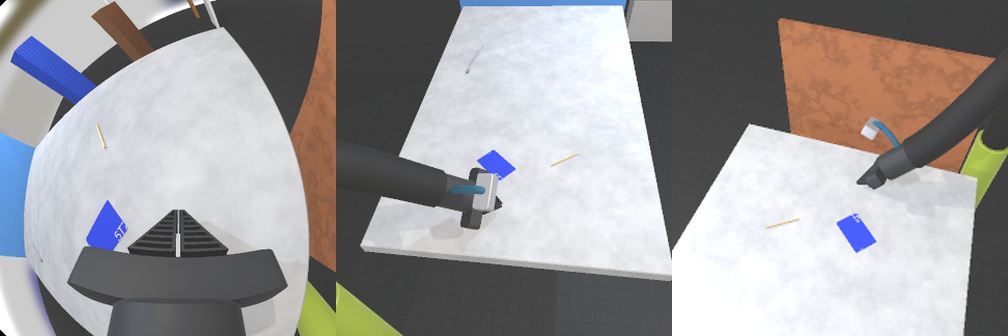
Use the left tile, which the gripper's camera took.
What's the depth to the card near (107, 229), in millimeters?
179
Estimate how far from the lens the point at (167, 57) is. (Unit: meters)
0.232
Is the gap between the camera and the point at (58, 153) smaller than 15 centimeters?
Nope
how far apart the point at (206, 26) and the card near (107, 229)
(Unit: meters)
2.629
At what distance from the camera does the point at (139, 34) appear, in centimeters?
127.6
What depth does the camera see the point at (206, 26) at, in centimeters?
148.5
